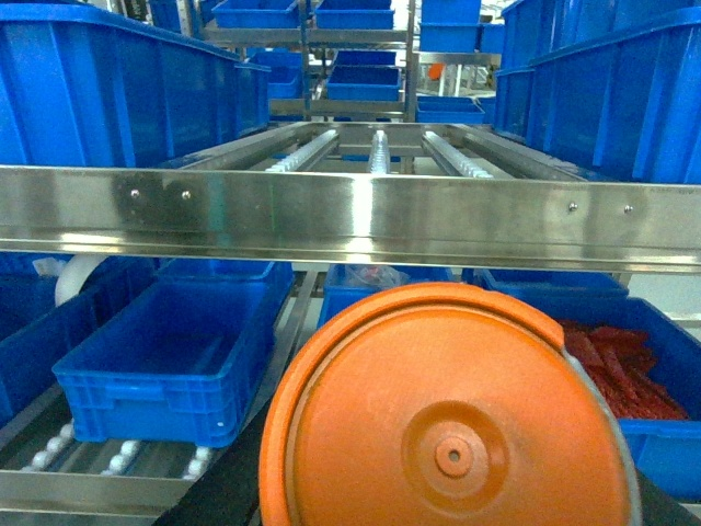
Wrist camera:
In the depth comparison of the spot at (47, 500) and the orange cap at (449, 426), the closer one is the orange cap at (449, 426).
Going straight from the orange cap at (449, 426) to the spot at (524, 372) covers 15 millimetres.
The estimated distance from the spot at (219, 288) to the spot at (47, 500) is 558 millimetres.
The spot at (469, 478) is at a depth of 71 millimetres.
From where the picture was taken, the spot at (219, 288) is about 1163 millimetres away.
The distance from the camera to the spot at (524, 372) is 71 millimetres.
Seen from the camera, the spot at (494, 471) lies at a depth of 72 millimetres.
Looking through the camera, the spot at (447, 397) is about 72 millimetres away.
